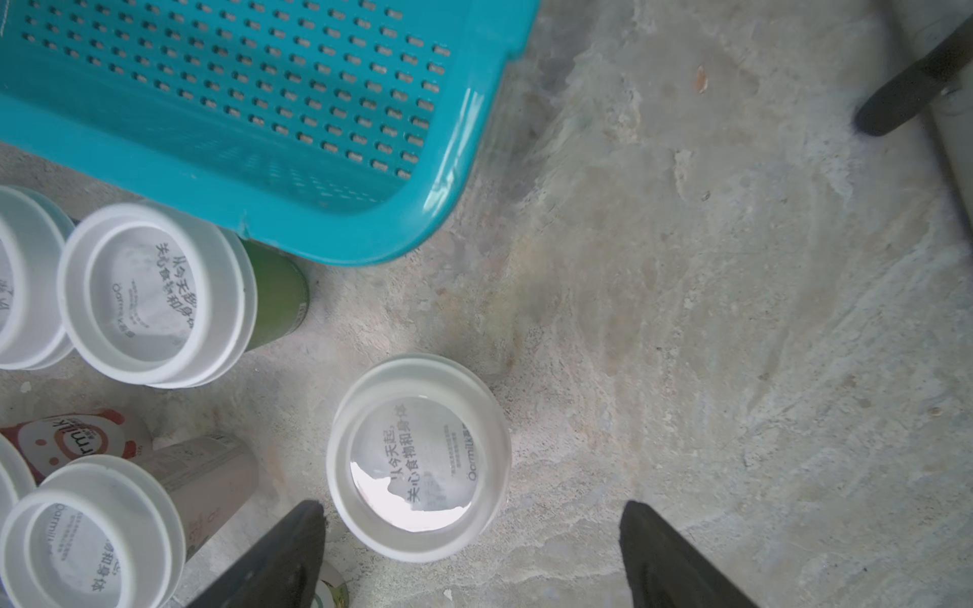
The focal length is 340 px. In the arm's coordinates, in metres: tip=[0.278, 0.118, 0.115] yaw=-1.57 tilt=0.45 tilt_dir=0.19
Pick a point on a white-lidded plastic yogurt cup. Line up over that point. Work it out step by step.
White-lidded plastic yogurt cup: at (420, 457)
Going straight down, the gripper lands at: (485, 445)
Offset right in the image ≈ -0.028 m
Offset up in the image ≈ -0.005 m
Image right, in the arm's axes = (cos(yaw), sin(yaw)) = (cos(-1.57), sin(-1.57)) = (0.001, -1.000)
Image up, in the arm's axes = (-sin(yaw), cos(yaw)) = (1.000, 0.001)
Move = offset right × image right + offset up × image up = -0.028 × (0.001, -1.000) + (-0.005) × (1.000, 0.001) = (-0.005, 0.028) m
Target = tip + move = (0.278, 0.118) + (-0.005, 0.028) = (0.273, 0.146) m
Length of the move = √((-0.005)² + 0.028²) = 0.028 m
Already lined up (within 0.02 m)? 0.028 ≥ 0.02, so no
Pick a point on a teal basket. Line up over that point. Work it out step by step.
Teal basket: at (295, 119)
Going straight down, the gripper lands at: (485, 445)
Offset right in the image ≈ -0.113 m
Offset up in the image ≈ 0.156 m
Image right, in the arm's axes = (cos(yaw), sin(yaw)) = (cos(-1.57), sin(-1.57)) = (0.001, -1.000)
Image up, in the arm's axes = (-sin(yaw), cos(yaw)) = (1.000, 0.001)
Move = offset right × image right + offset up × image up = -0.113 × (0.001, -1.000) + 0.156 × (1.000, 0.001) = (0.156, 0.113) m
Target = tip + move = (0.278, 0.118) + (0.156, 0.113) = (0.434, 0.231) m
Length of the move = √(0.156² + 0.113²) = 0.193 m
Already lined up (within 0.02 m)? 0.193 ≥ 0.02, so no
